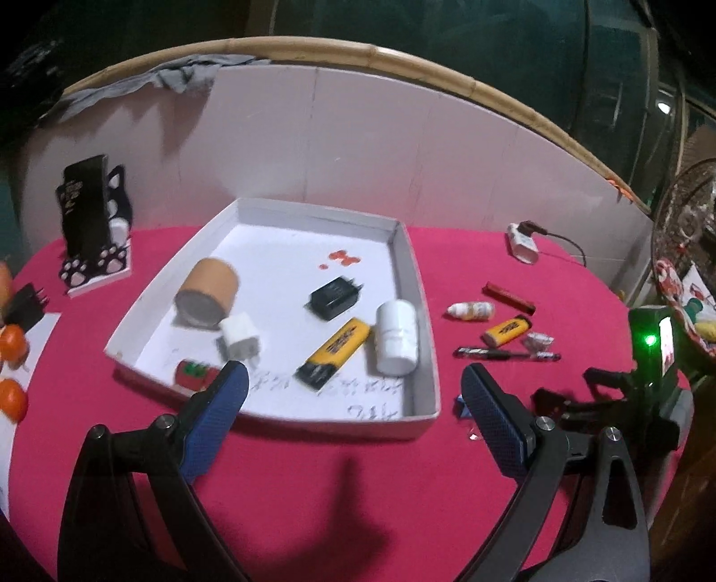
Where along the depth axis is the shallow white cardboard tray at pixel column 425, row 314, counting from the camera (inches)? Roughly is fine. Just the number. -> 9
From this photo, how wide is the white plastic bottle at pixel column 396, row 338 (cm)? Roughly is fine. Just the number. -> 4
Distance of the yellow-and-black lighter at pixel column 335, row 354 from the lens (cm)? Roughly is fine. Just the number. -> 21
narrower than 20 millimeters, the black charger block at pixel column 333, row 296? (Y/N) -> N
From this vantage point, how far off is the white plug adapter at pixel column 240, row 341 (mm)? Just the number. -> 195
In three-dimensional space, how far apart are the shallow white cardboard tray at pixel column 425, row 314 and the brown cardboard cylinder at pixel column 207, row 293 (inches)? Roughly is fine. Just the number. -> 7
